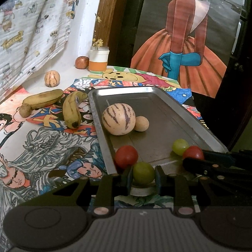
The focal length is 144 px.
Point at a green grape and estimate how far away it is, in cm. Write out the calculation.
Location: (143, 172)
Endpoints: (143, 161), (144, 185)
Span in pixels = √((144 − 143)² + (185 − 161)²) = 24 px
Real span ≈ 2.5 cm
Depth = focal length × real span / span in pixels = 144 × 2.5 / 24 = 15.0 cm
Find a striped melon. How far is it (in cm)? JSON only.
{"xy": [119, 118], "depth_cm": 20.5}
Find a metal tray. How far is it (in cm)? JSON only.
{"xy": [181, 120], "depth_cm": 30.5}
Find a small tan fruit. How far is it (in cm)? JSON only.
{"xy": [141, 123], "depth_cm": 23.9}
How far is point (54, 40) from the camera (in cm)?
31.9
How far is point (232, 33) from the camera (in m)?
0.602
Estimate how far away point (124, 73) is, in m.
0.555
